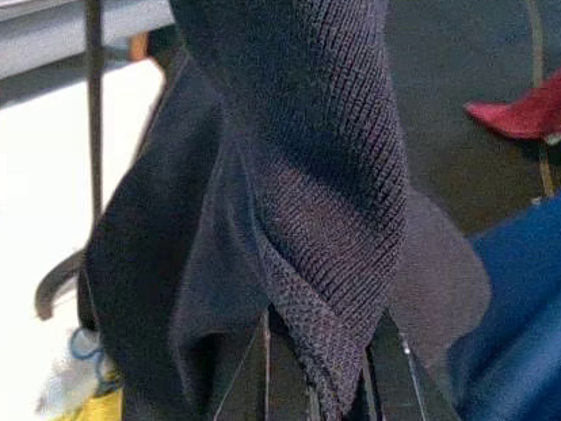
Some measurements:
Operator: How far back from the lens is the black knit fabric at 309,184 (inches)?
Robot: About 3.2in.
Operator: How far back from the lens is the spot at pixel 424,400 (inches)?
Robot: About 2.9in.
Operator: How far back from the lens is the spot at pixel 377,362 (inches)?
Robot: About 3.0in.
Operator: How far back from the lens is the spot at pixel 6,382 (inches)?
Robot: About 32.0in.
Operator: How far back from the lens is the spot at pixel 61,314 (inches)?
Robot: About 35.0in.
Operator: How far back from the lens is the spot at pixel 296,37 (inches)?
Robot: About 3.1in.
